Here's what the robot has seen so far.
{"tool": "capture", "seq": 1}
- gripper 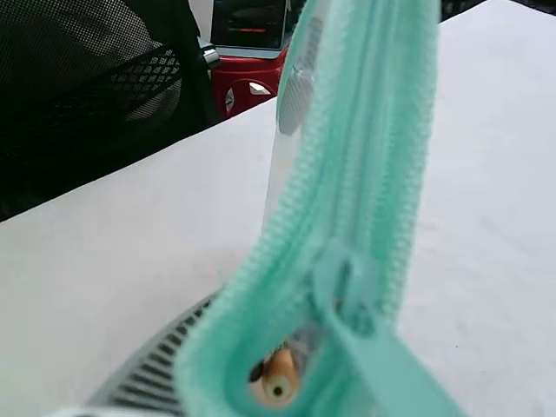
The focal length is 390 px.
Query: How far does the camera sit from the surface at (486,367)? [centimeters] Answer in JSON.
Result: {"value_cm": 22.0}
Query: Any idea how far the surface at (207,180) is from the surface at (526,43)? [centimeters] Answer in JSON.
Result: {"value_cm": 32.5}
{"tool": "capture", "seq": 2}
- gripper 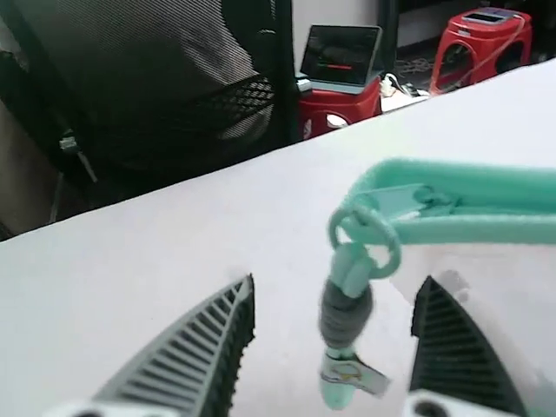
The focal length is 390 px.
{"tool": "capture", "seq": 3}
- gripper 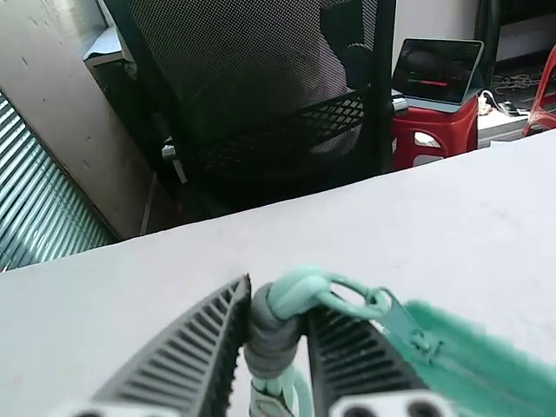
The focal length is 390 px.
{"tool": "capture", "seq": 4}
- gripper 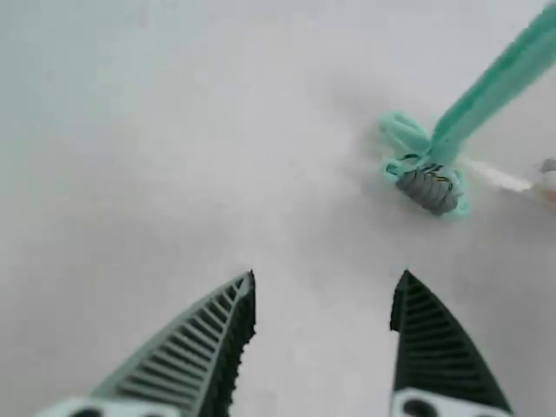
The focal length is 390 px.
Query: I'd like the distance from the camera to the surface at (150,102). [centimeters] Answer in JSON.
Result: {"value_cm": 30.2}
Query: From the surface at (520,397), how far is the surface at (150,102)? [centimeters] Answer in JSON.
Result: {"value_cm": 30.8}
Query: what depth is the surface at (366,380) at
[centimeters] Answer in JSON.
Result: {"value_cm": 23.1}
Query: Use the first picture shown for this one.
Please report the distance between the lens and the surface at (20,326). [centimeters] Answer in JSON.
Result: {"value_cm": 28.8}
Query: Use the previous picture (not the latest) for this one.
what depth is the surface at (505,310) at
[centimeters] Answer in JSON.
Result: {"value_cm": 29.0}
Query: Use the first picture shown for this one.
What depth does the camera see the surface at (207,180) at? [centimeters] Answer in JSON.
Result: {"value_cm": 33.7}
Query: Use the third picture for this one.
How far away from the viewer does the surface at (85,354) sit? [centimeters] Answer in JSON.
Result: {"value_cm": 36.4}
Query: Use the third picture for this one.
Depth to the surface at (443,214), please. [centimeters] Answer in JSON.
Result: {"value_cm": 37.8}
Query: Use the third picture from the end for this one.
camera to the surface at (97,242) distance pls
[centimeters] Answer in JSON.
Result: {"value_cm": 43.2}
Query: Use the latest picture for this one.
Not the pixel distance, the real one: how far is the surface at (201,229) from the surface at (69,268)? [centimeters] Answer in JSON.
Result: {"value_cm": 9.6}
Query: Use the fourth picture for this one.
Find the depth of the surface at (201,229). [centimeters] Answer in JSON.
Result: {"value_cm": 27.2}
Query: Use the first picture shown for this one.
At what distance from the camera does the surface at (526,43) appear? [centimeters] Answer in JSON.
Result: {"value_cm": 37.0}
